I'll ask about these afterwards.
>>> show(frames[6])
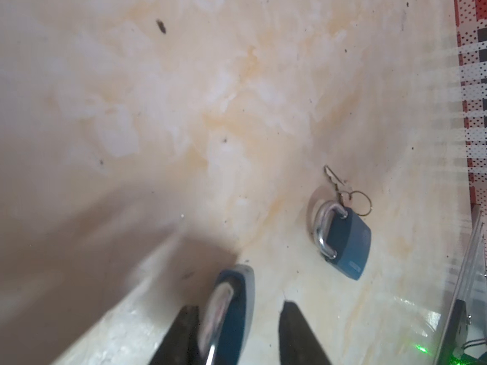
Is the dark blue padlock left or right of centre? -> Right
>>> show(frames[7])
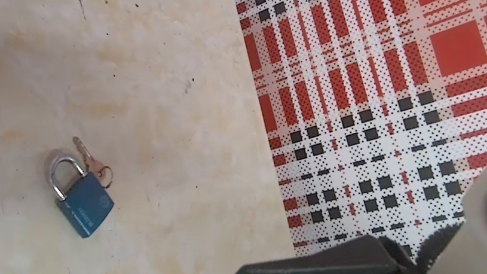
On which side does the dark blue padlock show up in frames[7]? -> Left
